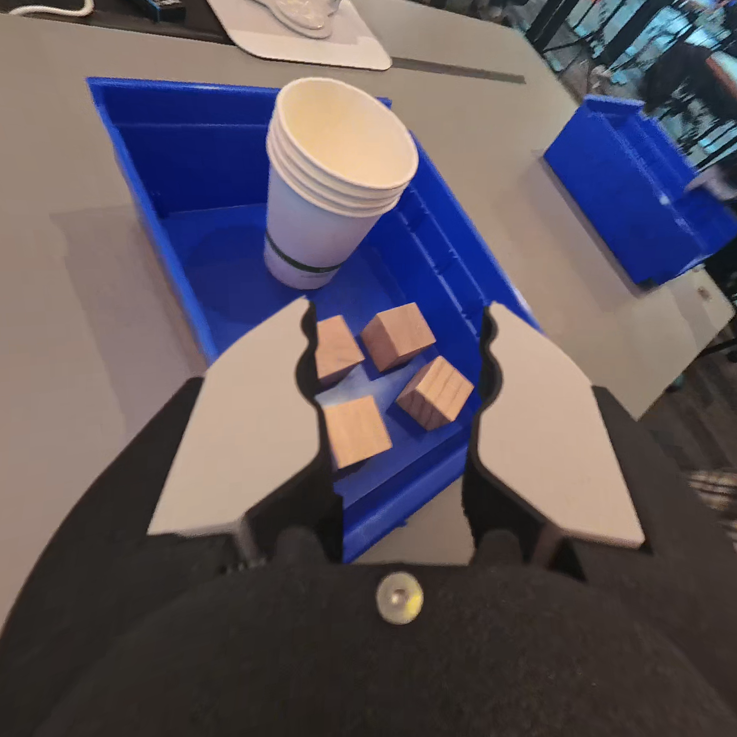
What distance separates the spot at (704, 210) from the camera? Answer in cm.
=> 58.5 centimetres
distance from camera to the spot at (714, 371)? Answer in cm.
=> 197.3 centimetres
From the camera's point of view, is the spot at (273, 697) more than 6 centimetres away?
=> no
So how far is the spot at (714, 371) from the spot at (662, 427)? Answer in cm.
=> 75.2 centimetres
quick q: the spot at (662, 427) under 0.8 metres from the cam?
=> no
